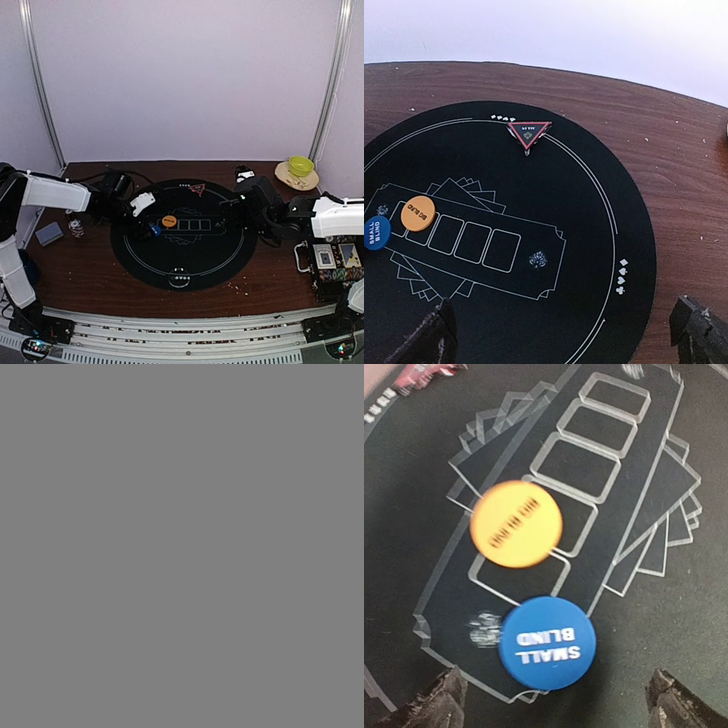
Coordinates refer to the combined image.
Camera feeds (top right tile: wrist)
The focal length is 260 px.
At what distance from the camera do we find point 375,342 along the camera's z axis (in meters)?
0.20

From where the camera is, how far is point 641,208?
30.4 centimetres

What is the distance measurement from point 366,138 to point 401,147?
0.10m

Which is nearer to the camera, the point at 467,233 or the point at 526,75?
the point at 467,233

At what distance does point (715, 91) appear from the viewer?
16.96 inches

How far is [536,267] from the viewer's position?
0.869ft

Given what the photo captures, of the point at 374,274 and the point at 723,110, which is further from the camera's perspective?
the point at 723,110

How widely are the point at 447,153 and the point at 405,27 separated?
39.6cm

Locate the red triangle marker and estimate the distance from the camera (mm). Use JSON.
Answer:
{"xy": [529, 133], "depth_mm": 362}

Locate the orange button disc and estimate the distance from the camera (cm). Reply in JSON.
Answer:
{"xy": [418, 213], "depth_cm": 29.6}

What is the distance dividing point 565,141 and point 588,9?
0.25 m

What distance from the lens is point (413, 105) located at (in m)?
0.43

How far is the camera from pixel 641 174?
337 mm

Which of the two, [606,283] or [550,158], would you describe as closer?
[606,283]

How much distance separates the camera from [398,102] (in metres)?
0.44

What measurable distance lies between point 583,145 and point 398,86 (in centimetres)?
42.1

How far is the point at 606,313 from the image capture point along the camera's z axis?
0.23 metres

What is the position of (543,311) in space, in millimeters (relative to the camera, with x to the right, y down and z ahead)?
(-4, 130, 238)

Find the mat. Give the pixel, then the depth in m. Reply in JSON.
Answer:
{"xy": [581, 174], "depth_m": 0.333}

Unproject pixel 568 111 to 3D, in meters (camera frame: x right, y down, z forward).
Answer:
(0.036, -0.114, 0.408)
